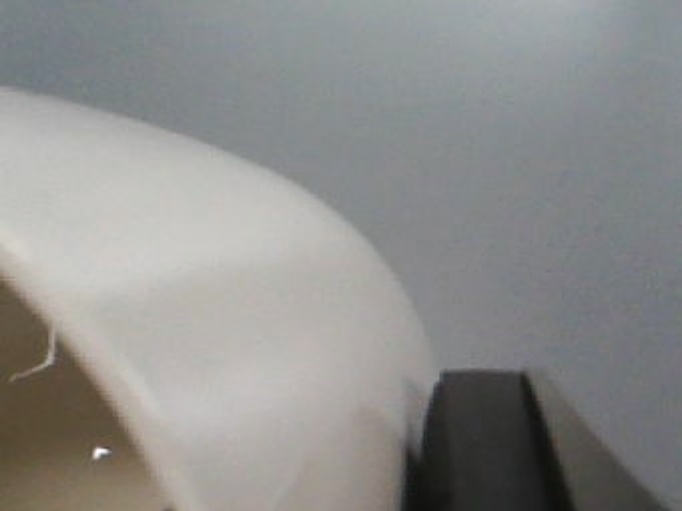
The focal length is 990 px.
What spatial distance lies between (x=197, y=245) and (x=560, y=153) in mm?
1429

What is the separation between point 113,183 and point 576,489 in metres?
0.05

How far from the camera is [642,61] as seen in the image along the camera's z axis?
157.6 centimetres

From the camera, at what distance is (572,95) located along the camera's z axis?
154.9 cm

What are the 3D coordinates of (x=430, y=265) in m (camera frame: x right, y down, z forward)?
(0.124, 0.014, 1.378)

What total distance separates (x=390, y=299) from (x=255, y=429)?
2.05 inches

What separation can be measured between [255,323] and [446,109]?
1509mm

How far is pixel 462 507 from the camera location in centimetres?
9.7

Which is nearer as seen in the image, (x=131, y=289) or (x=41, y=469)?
(x=131, y=289)

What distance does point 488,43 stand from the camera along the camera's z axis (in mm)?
1658

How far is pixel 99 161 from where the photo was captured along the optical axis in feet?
0.34

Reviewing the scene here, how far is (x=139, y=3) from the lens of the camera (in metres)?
1.87

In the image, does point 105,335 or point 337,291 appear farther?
point 337,291

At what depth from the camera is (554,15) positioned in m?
1.68

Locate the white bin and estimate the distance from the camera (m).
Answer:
[143, 269], 0.085 m

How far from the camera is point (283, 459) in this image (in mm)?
84

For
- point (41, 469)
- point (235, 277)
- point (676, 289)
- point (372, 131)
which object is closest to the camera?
point (235, 277)

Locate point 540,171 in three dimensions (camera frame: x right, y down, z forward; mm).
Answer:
(296, -125, 1456)
